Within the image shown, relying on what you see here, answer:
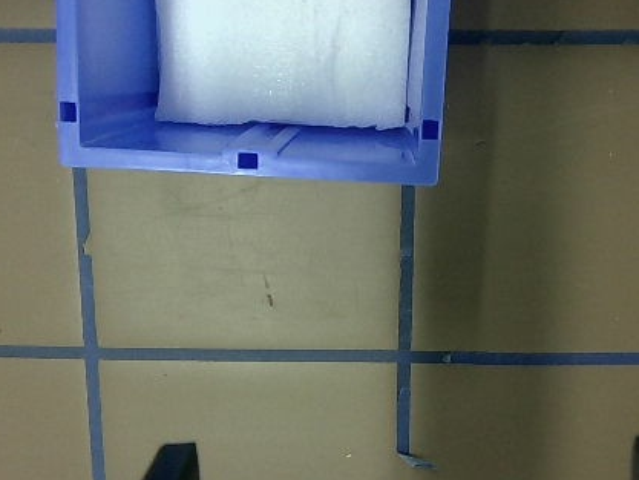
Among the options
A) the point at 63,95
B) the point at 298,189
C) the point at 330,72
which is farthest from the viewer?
the point at 298,189

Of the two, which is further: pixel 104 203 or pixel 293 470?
pixel 293 470

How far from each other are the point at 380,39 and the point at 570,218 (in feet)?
0.63

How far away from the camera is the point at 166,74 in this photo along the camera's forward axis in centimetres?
47.0

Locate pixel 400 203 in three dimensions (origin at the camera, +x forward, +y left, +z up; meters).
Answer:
(0.518, -0.060, 0.027)

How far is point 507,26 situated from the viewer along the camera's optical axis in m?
0.48

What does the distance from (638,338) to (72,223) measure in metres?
0.43

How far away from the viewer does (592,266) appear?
1.709 feet

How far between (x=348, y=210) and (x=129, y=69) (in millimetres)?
182

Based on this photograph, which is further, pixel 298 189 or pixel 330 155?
pixel 298 189

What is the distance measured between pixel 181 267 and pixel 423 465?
245 mm

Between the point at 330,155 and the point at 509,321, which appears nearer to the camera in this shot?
the point at 330,155

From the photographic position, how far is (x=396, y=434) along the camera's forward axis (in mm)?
565

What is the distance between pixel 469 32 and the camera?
0.48m

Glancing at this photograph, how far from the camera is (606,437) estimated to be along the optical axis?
1.818ft

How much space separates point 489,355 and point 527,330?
1.36 inches

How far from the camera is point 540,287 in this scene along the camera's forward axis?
52.8 cm

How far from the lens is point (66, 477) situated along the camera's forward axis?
23.31 inches

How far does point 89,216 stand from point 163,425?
0.17 metres

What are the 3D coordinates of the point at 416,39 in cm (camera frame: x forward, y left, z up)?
(41.5, -5.7, 11.9)

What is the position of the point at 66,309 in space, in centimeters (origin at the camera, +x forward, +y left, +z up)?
(55.6, 19.2, -5.2)

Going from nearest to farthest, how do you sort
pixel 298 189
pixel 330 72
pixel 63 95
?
pixel 63 95 < pixel 330 72 < pixel 298 189

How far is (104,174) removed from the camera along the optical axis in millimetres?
528
